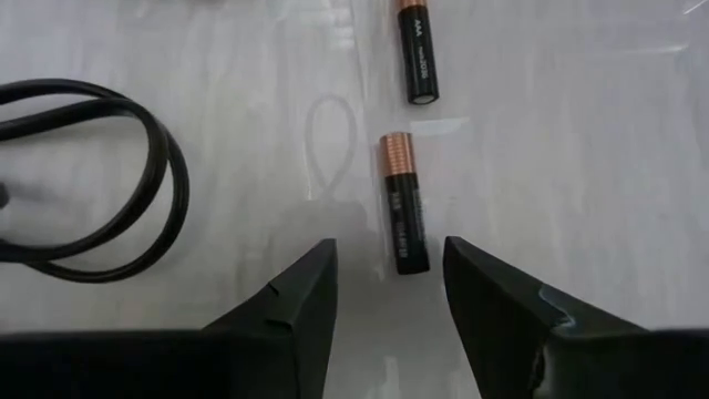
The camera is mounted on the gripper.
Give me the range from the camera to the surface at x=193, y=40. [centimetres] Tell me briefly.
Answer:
The camera is 11.7 centimetres from the surface at x=193, y=40.
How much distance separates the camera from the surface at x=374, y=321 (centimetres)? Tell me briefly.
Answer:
About 11.3 centimetres.
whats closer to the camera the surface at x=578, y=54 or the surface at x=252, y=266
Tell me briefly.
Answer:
I'd say the surface at x=252, y=266.
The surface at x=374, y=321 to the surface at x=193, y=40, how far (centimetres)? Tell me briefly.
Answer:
10.8 centimetres
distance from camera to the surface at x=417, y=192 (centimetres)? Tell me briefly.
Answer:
That's 11.6 centimetres.
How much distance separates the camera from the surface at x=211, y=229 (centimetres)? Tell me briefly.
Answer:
About 11.1 centimetres from the camera.
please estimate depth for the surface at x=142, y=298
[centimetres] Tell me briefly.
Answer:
Roughly 10.6 centimetres.
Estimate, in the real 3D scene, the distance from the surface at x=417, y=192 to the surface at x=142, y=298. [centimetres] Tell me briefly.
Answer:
My estimate is 8.9 centimetres.
